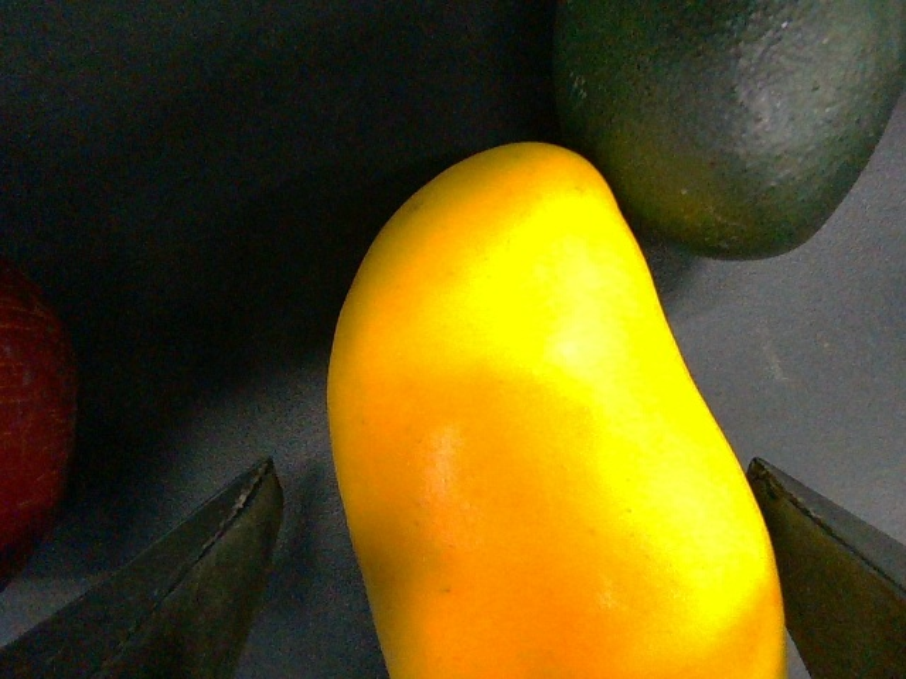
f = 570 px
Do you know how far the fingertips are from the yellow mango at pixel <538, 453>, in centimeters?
3.0 centimetres
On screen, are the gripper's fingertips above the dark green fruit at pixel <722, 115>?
no
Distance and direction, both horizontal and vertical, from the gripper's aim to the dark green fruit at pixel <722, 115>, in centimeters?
3.1 centimetres right, 5.8 centimetres up
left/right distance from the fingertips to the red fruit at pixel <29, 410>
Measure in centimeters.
7.3 centimetres left
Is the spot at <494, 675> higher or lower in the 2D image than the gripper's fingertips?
lower
